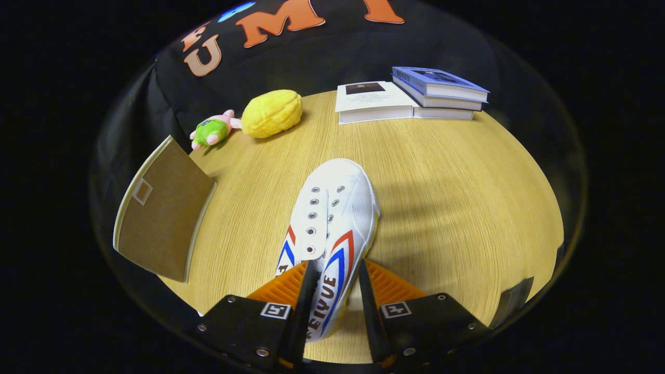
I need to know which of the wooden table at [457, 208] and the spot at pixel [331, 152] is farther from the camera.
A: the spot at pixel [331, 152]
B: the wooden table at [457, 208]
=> A
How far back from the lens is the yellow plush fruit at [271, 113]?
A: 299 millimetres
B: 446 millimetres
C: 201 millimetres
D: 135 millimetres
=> A
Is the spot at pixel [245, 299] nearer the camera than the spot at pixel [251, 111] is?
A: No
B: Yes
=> B
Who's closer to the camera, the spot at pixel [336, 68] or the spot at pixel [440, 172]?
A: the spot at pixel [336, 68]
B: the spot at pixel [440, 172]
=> B
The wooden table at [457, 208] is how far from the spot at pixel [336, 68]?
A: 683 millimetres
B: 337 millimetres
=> A
